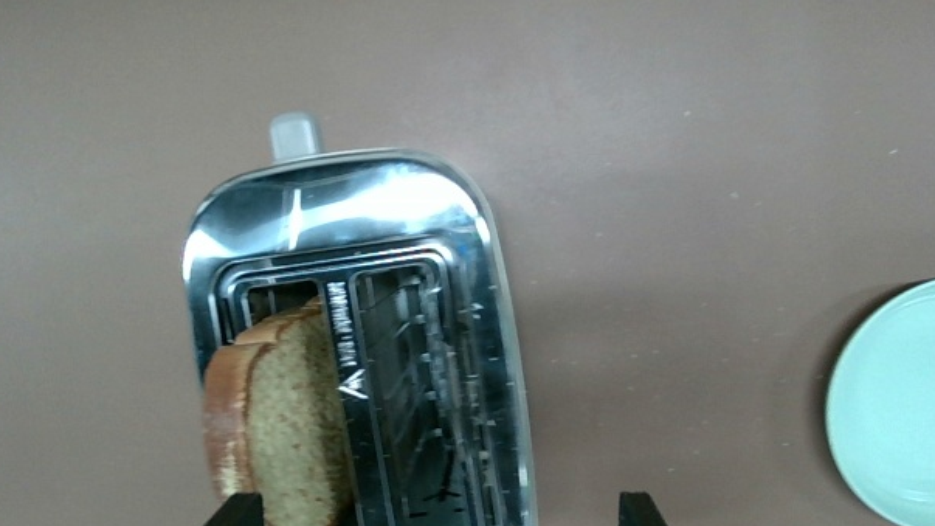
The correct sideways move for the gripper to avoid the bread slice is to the right.
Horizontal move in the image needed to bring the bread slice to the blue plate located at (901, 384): right.
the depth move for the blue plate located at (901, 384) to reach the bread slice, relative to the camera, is closer
